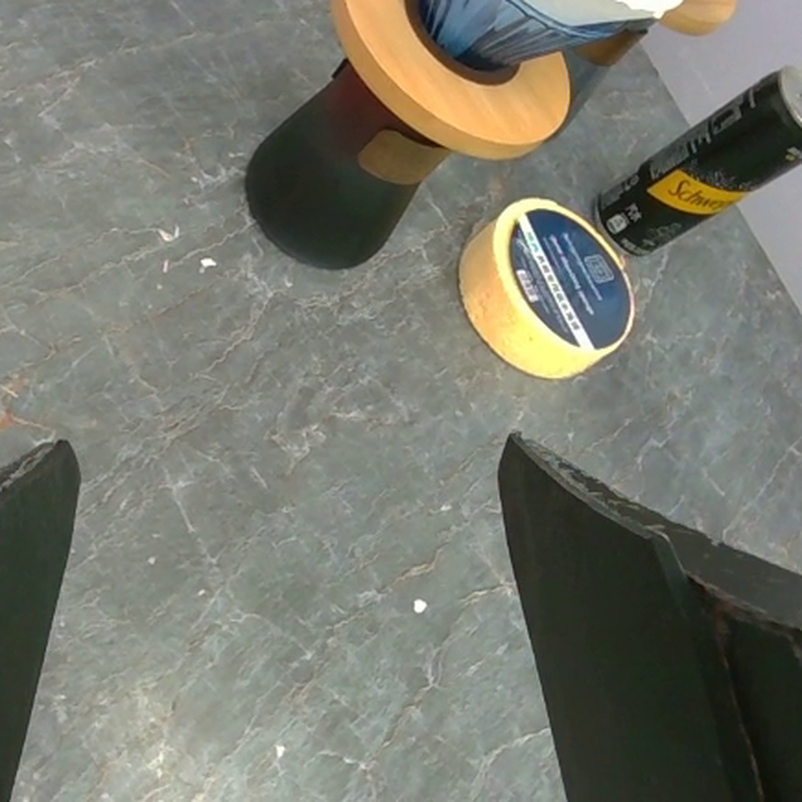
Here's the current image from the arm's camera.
Robot, how far forward along the approach axis is the tape roll located at column 542, row 277 from your fingertips (millimeters)? A rough figure will do. Format: JSON

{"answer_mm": 254}

How far would the fingers have to move in a straight line to touch the dark can located at column 771, row 129 (millimeters)? A rough figure will do. Format: JSON

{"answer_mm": 446}

How far to the side of the end effector does the tape roll located at column 542, row 277 lie (millimeters)? A rough figure will do. Format: JSON Count right as positive.

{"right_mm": 146}

